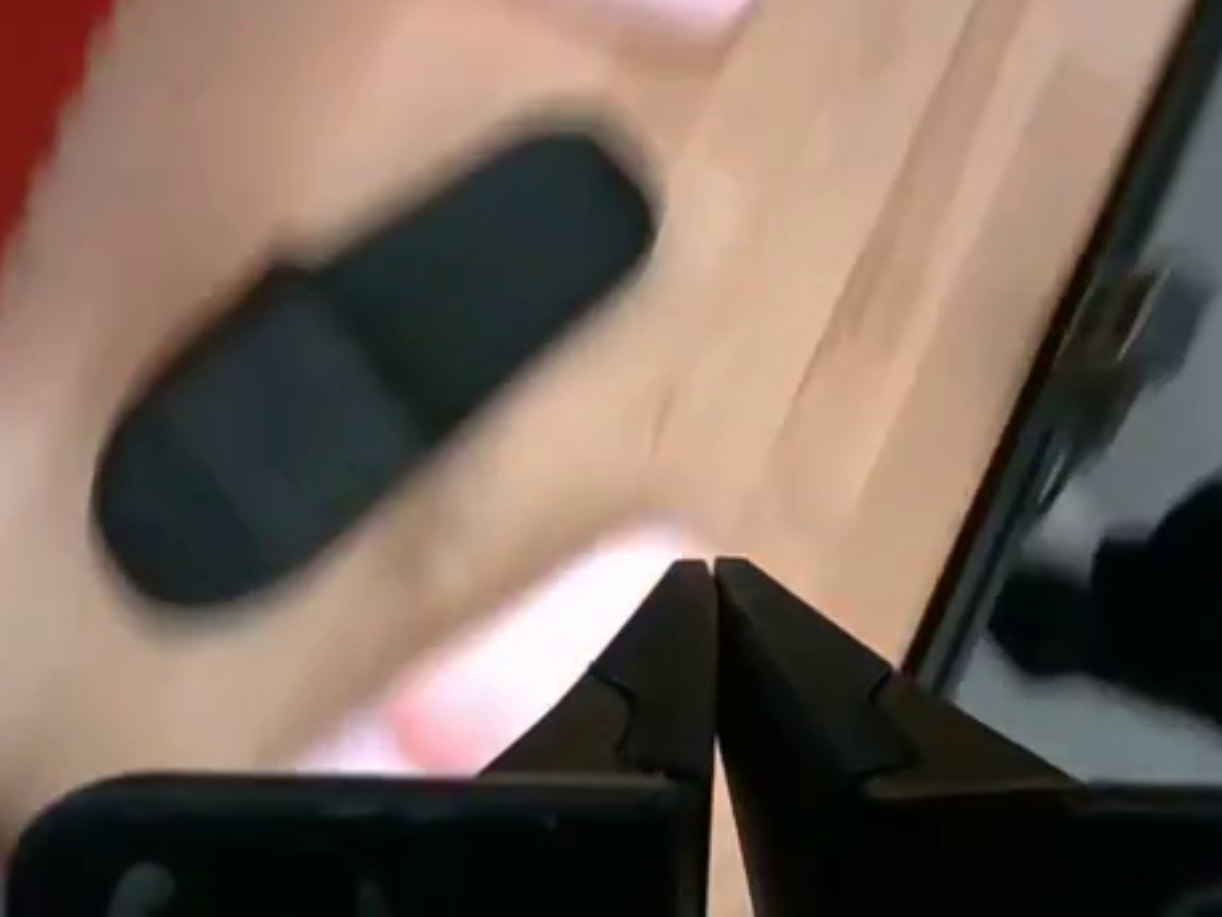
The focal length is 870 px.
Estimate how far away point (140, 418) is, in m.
0.324
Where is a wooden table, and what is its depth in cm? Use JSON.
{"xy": [865, 276], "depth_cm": 40.2}
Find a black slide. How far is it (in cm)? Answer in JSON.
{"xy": [370, 356], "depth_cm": 30.9}
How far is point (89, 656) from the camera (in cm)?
36.1
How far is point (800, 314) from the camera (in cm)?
39.8
